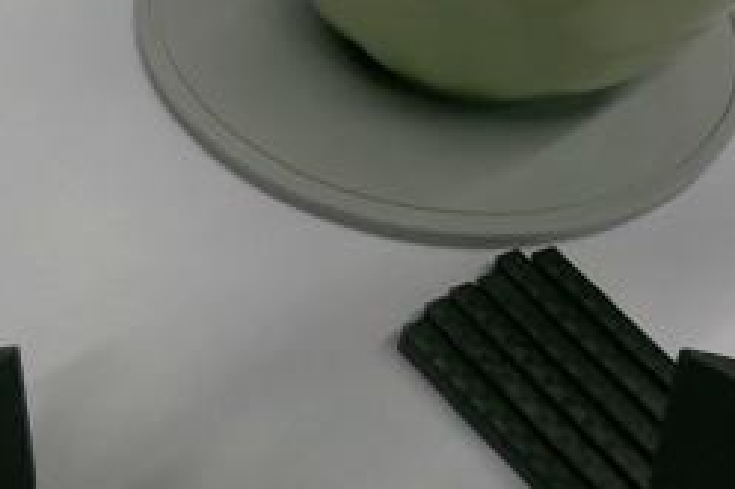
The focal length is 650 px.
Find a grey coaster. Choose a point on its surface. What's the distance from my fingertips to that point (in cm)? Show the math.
Where the fingertips would meet: pixel (339, 369), depth ≈ 11.4 cm
Grey coaster: pixel (422, 167), depth ≈ 14.2 cm
Ahead = object depth - fingertip depth = 14.2 - 11.4 = 2.8 cm
Right of the fingertips ≈ 2.1 cm
Down from the fingertips ≈ -4.3 cm
Total distance = sqrt(ahead^2 + right^2 + down^2) = sqrt(2.8^2 + 2.1^2 + (-4.3)^2) = 5.5 cm
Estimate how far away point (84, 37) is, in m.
0.166
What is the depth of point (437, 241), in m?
0.136
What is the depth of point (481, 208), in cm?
13.7
